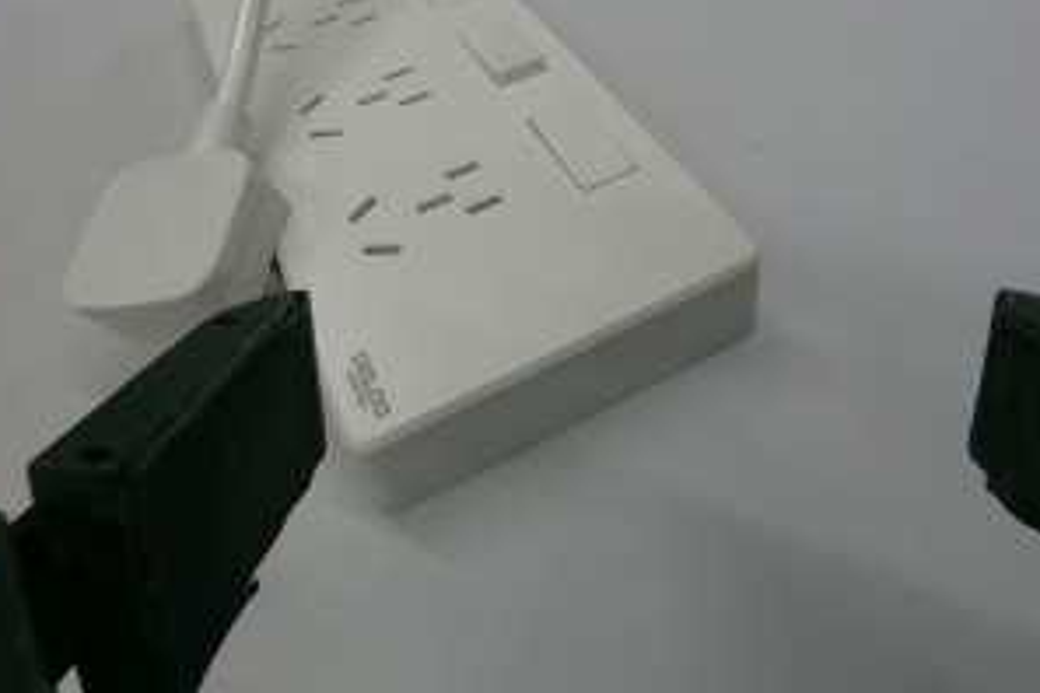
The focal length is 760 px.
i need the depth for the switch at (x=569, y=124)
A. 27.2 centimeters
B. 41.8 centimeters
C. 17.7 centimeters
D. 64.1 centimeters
C. 17.7 centimeters
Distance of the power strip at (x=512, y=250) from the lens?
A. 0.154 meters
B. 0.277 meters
A. 0.154 meters
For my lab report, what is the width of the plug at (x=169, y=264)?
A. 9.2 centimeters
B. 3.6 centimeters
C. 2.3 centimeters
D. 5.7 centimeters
B. 3.6 centimeters
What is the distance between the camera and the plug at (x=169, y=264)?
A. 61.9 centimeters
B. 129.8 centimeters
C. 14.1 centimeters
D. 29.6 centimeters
C. 14.1 centimeters
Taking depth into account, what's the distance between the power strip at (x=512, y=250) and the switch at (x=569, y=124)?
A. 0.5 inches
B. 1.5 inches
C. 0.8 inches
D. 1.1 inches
B. 1.5 inches
